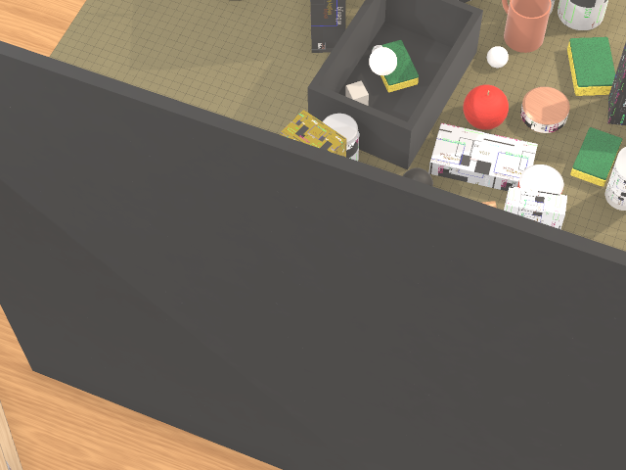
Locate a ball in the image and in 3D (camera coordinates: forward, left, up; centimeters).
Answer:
(497, 57), at (233.7, -34.1, 32.8)

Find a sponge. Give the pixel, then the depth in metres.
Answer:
(596, 157), 2.230 metres

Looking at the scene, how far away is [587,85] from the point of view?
2305 mm

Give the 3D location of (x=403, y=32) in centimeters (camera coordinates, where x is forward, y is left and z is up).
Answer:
(241.0, -17.2, 38.5)

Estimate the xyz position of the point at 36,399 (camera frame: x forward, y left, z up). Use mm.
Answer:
(2828, 618, -366)

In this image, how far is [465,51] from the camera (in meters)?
2.288

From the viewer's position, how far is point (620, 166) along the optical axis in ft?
6.952

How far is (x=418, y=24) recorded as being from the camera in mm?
2386

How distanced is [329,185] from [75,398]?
1343 millimetres

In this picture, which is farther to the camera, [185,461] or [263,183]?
[185,461]

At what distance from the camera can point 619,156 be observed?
2.124 m

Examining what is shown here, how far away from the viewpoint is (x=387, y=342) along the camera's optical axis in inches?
78.93

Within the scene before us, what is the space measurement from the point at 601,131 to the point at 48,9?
1.730m

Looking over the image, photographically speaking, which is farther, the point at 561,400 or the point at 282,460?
the point at 282,460

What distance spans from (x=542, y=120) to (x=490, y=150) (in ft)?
0.385

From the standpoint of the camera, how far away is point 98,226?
2.080 m

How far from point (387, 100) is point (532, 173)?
34.5cm

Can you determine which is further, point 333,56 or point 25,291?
point 25,291

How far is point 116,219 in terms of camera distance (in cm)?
203.0
